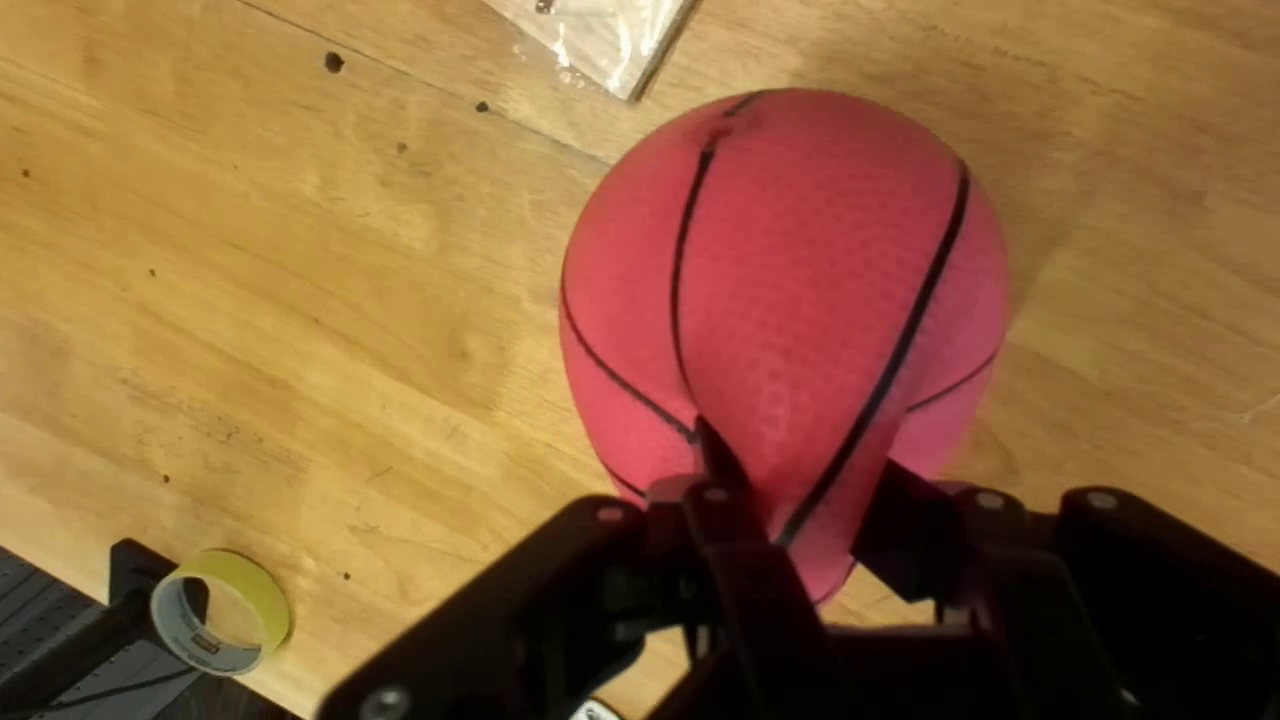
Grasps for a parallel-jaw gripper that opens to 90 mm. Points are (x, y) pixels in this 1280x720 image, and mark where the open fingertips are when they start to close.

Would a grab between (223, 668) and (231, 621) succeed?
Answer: Yes

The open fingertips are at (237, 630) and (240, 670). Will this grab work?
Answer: Yes

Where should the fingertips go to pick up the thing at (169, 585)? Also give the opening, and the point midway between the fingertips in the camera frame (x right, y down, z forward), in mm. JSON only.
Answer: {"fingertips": [[184, 557], [277, 655]], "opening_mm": 90, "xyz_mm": [-276, 163, 492]}

